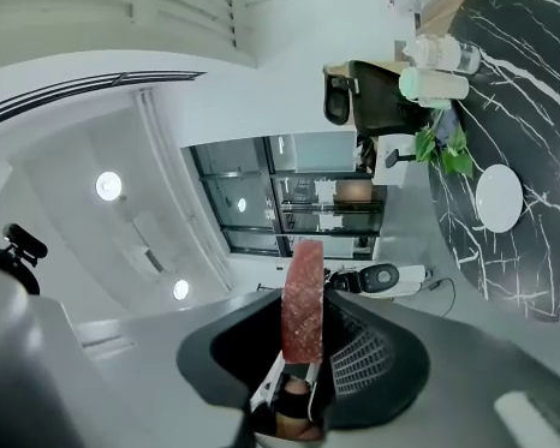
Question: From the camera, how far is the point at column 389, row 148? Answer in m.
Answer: about 2.101 m

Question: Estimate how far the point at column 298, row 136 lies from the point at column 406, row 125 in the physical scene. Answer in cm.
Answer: about 266.1 cm

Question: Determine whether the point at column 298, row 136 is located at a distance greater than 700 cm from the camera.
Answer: no

